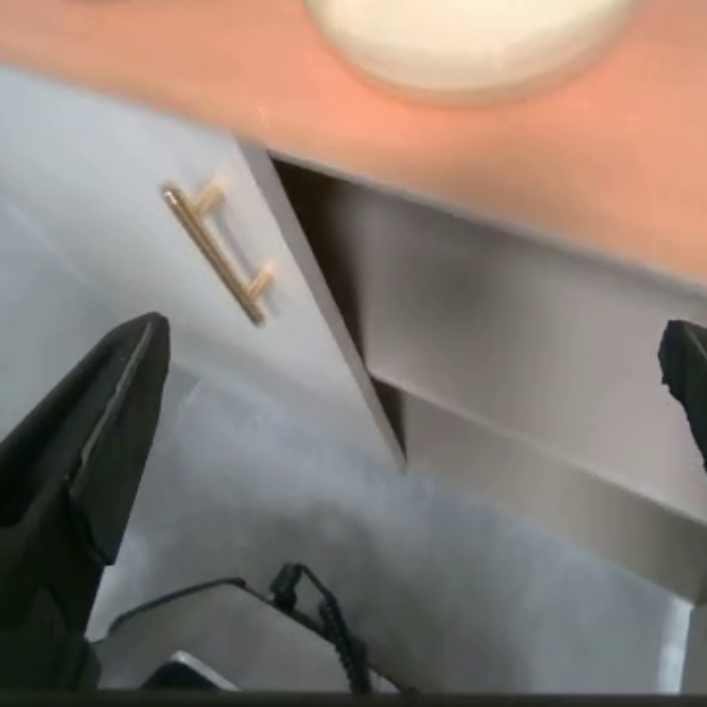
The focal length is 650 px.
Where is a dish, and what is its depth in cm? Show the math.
Position in the image: (464, 40)
Edges: (338, 49), (599, 49)
Apparent size = 599 − 338 = 261 px
Real size ≈ 9.8 cm
Depth = focal length × real size ÷ apparent size = 650 × 9.8 ÷ 261 = 24.4 cm
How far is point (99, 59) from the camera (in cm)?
29.2
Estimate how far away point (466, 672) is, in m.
0.845
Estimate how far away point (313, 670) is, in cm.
65.7
